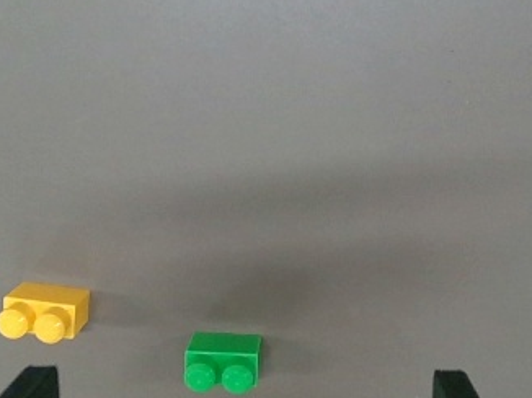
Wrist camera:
### Is the measured width of the green two-stud brick @ (221, 358) above 4 cm? (yes/no)
Yes.

### Going by the photo, to move the green two-stud brick @ (221, 358) to where the yellow block @ (49, 312) is, would you go right or left?
left

### In this gripper camera view, is the yellow block @ (49, 312) narrow enough to fit between fingers that open to 10 cm? (yes/no)
Yes.

